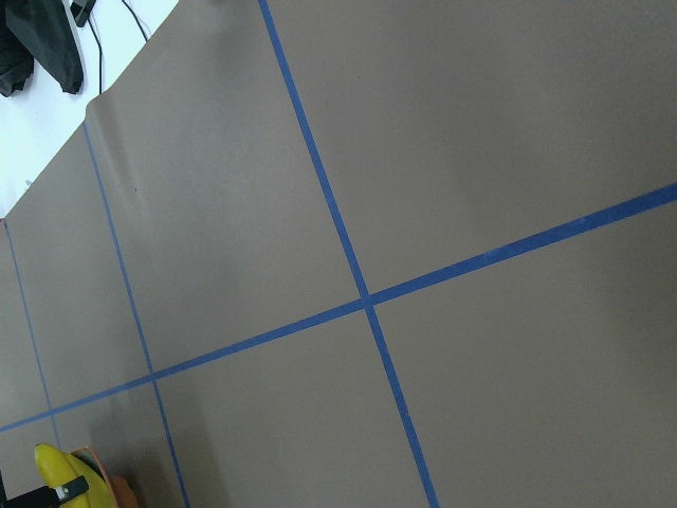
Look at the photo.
What depth would a depth sensor at the camera report for pixel (x=141, y=168) in centimetres? Tell me briefly.
In camera coordinates, pixel (x=141, y=168) has a depth of 65.4cm.

Could you work out the distance between pixel (x=114, y=439) and pixel (x=290, y=145) in centimetres? Tell me briefly.
The straight-line distance between pixel (x=114, y=439) and pixel (x=290, y=145) is 59.4cm.

How much farther off is pixel (x=2, y=62) than pixel (x=114, y=439) in centimetres? Tell me briefly.
The depth of pixel (x=2, y=62) exceeds that of pixel (x=114, y=439) by 24.7cm.

